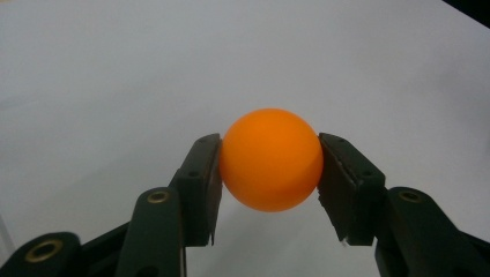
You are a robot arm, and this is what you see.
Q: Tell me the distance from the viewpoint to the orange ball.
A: 71 mm
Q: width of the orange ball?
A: 34 mm
